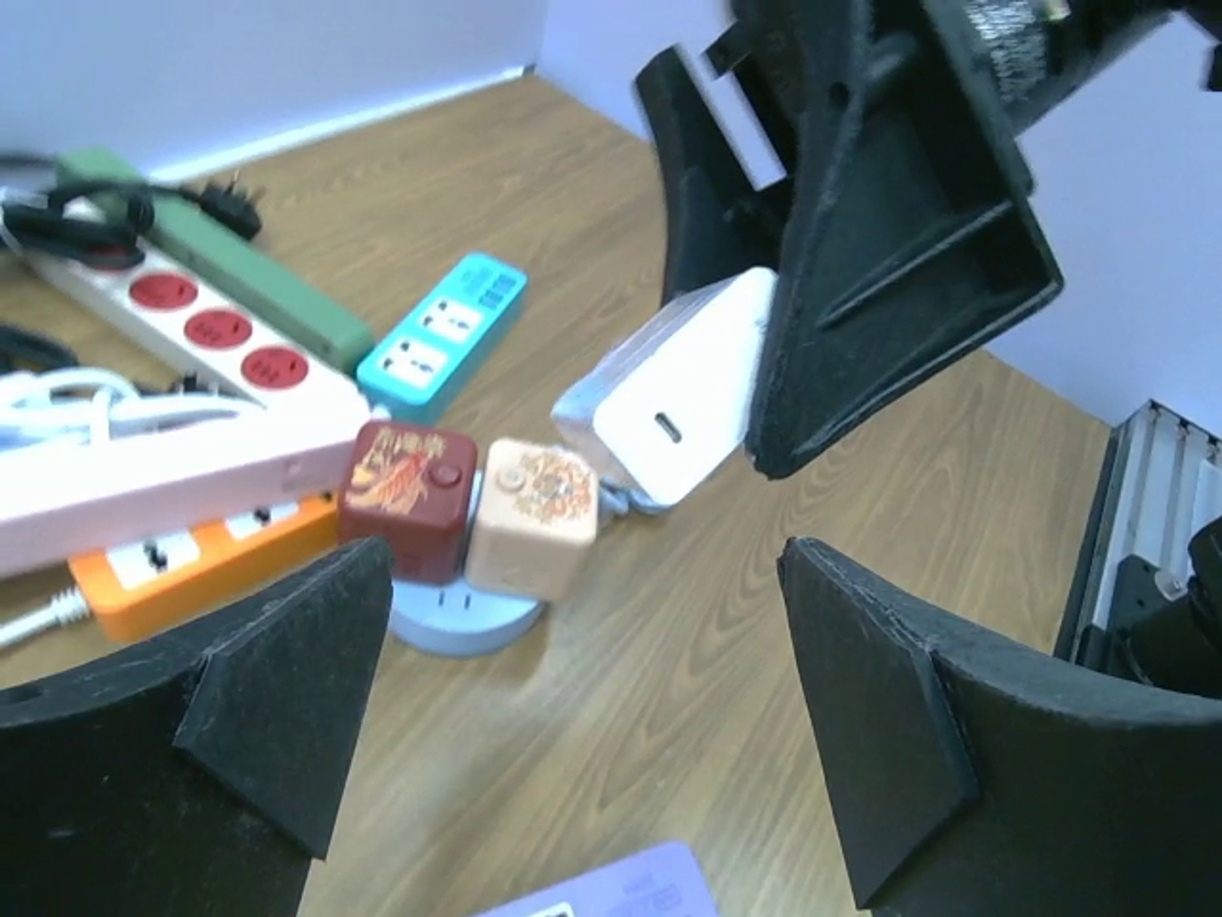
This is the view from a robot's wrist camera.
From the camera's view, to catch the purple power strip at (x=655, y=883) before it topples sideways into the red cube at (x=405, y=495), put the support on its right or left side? left
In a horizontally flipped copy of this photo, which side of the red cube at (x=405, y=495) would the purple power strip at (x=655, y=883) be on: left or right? left
